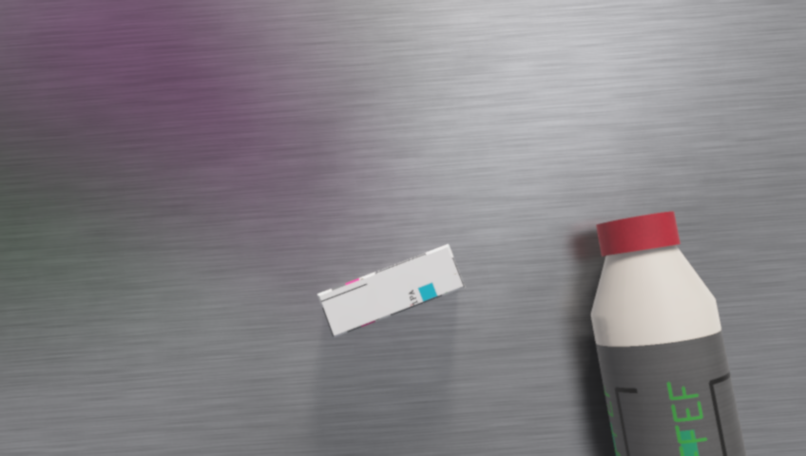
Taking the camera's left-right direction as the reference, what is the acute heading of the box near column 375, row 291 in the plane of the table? About 21 degrees.
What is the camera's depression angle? About 85 degrees.
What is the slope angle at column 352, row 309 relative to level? About 0 degrees.
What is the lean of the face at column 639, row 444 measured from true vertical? About 36 degrees.
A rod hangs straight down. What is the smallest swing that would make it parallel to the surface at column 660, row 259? About 66 degrees.
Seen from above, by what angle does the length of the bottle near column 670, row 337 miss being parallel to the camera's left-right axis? About 81 degrees.
